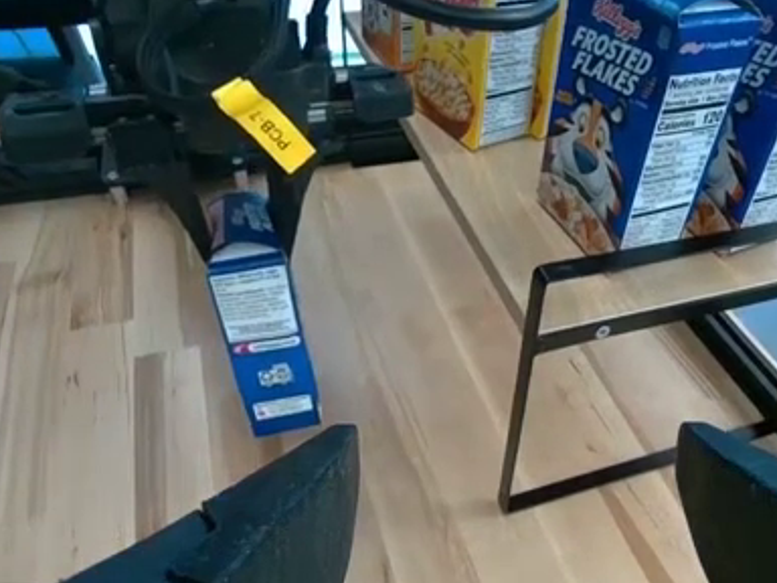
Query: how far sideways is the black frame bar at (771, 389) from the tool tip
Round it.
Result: 8 inches to the right.
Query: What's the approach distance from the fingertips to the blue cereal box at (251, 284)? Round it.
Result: Approximately 9 inches.
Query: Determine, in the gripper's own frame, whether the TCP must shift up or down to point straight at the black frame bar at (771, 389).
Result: Down.
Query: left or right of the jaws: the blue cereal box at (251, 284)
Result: Left.
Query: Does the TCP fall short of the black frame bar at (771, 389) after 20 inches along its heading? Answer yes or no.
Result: No.
